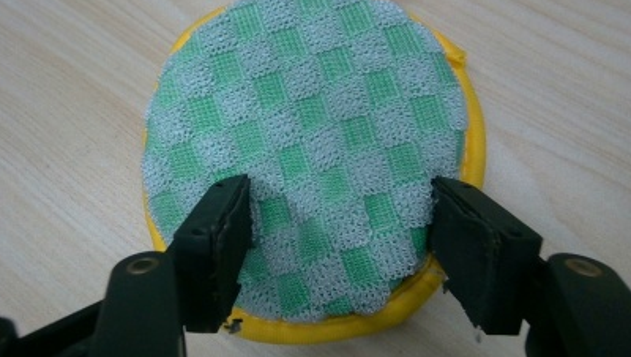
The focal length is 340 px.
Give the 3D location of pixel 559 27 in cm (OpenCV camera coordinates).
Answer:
(9.4, -5.8, 13.4)

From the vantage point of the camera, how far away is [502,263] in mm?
65

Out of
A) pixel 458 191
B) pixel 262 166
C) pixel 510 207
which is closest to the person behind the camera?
pixel 458 191

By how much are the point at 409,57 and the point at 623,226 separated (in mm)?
95

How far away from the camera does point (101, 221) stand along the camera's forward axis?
134 millimetres

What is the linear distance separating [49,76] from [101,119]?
3.4 centimetres

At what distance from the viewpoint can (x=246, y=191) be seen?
85mm

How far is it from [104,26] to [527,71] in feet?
0.583

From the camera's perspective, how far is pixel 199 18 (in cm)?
14.2

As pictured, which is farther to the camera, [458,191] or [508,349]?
[508,349]

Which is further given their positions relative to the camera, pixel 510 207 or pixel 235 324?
pixel 510 207

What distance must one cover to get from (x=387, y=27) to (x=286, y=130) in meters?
0.046

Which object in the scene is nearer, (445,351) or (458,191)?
(458,191)

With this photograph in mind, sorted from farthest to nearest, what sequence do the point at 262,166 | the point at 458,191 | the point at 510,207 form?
1. the point at 510,207
2. the point at 262,166
3. the point at 458,191

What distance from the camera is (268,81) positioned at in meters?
0.107

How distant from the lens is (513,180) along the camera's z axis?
12.5cm

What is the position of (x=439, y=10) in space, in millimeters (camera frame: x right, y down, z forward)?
(50, -68, 139)

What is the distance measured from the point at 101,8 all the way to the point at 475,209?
173 mm

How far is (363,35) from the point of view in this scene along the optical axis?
0.356 feet

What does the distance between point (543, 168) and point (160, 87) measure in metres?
0.137

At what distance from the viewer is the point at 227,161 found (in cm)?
10.1

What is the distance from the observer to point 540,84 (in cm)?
13.0

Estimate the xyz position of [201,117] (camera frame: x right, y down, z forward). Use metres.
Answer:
(-0.036, -0.019, 0.107)
